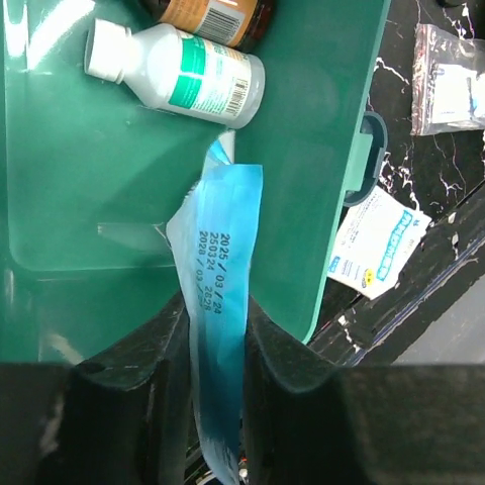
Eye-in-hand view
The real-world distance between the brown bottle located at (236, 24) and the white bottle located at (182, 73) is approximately 44 millimetres.
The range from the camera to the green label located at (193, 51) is 215 millimetres.
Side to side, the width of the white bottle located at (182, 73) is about 42 millimetres.
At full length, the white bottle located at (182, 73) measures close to 101 millimetres.
